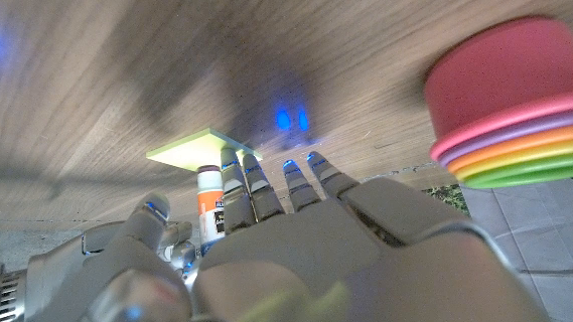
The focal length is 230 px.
Operator: how far away is the glue stick @ column 210, row 205 from the camera in this shot
Roughly is fine.
Robot: about 0.22 metres
Operator: Could you estimate how far point column 49, row 9 is from the camera? Roughly is fine.
Robot: about 0.07 metres
Operator: Camera-to-point column 433, row 183 range? Roughly is fine.
Robot: about 0.49 metres
Operator: Which is more close to camera, point column 76, row 157 or point column 514, row 120?
Robot: point column 514, row 120
